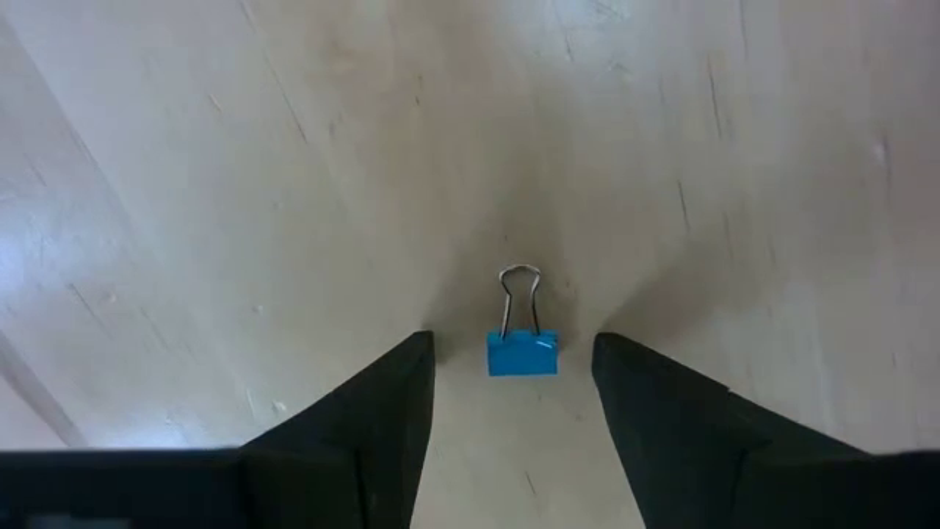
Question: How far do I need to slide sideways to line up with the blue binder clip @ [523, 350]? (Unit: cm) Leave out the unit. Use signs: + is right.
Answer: 0.1

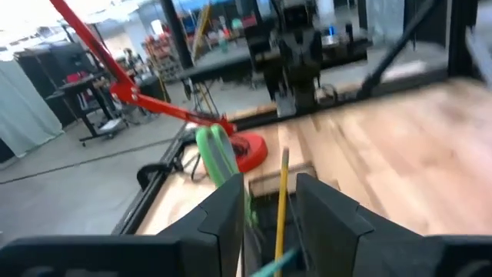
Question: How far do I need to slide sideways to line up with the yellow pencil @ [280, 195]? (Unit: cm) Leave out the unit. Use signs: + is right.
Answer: 2.5

